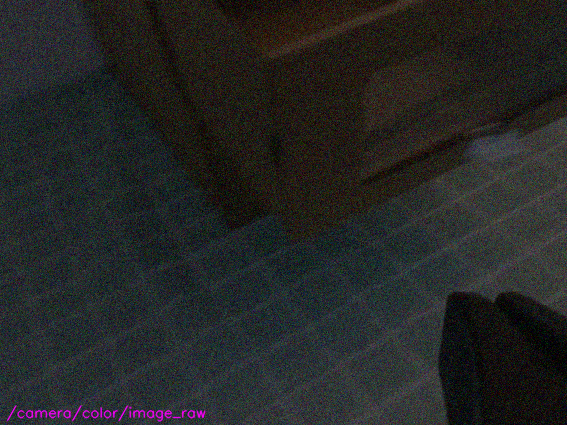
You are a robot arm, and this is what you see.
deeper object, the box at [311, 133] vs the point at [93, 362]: point at [93, 362]
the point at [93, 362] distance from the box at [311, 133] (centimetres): 26.5
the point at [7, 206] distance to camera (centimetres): 54.0
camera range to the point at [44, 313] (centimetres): 44.4
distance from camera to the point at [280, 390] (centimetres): 37.2
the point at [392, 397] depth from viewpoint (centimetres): 35.9
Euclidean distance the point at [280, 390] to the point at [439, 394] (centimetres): 10.6
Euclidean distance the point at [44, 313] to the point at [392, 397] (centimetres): 28.4
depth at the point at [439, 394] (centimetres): 35.6
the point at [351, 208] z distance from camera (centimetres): 31.1
